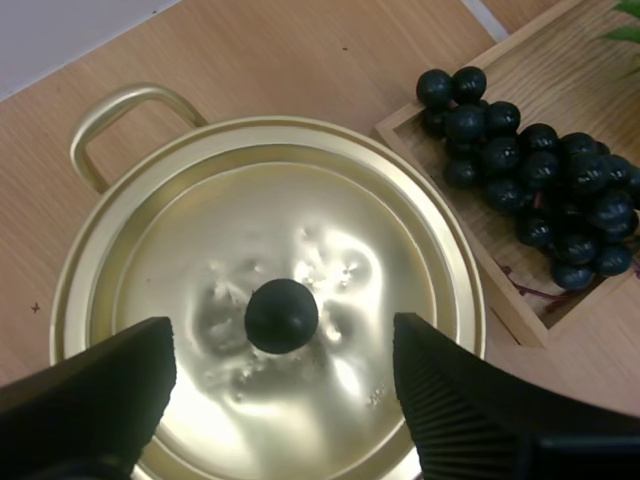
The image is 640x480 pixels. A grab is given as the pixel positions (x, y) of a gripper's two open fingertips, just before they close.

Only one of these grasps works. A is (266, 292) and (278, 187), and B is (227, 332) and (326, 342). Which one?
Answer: B

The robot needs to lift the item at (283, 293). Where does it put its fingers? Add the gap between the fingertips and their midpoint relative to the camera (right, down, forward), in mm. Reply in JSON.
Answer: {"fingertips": [[218, 323], [340, 305]], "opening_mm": 47, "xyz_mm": [-18, 29, 150]}

